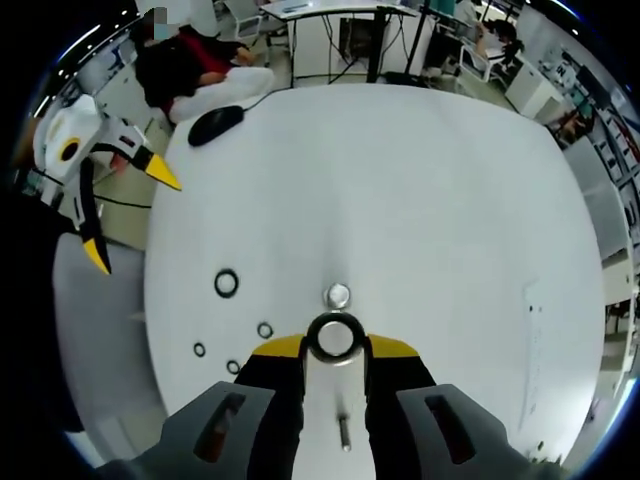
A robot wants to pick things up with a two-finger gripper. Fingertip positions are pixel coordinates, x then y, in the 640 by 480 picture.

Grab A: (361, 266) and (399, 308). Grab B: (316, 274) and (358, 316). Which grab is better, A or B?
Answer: B

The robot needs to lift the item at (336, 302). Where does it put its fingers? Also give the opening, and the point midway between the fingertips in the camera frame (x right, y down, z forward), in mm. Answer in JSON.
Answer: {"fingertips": [[316, 297], [358, 295]], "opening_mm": 38, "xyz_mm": [9, 46, 188]}

